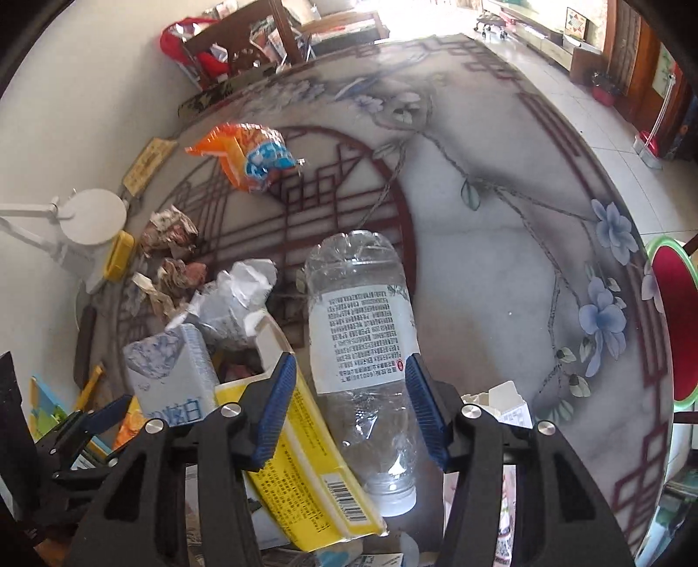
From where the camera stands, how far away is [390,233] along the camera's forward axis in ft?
0.678

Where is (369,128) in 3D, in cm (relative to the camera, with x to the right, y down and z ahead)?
(2.2, -18.1, 25.4)

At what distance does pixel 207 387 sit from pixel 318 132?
289mm

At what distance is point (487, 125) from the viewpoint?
0.700ft

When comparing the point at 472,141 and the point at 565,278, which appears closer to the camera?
the point at 565,278

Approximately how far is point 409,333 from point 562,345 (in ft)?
0.389

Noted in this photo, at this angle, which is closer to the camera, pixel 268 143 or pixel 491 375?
pixel 491 375

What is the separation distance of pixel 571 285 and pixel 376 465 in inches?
7.18

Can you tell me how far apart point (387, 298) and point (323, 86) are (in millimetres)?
373

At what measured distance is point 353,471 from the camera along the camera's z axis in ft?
0.391

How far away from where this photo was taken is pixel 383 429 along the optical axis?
0.405 ft

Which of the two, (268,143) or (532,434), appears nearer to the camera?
(532,434)

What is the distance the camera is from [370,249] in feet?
0.494

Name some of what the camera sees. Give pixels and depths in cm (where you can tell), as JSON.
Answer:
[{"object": "crushed clear plastic bottle", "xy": [361, 349]}, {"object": "yellow-white carton", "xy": [305, 457], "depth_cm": 12.8}, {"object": "milk carton", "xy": [170, 374], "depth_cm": 12.3}, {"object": "crumpled white wrapper", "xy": [235, 297], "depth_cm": 17.7}, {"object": "orange-blue snack bag", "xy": [248, 152], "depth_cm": 21.9}, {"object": "round table", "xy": [501, 240], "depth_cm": 17.8}]

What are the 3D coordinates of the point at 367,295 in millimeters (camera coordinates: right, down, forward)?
(9, 1, 137)

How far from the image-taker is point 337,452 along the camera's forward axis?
118mm

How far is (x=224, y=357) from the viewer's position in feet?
0.706

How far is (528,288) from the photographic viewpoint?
0.530 feet
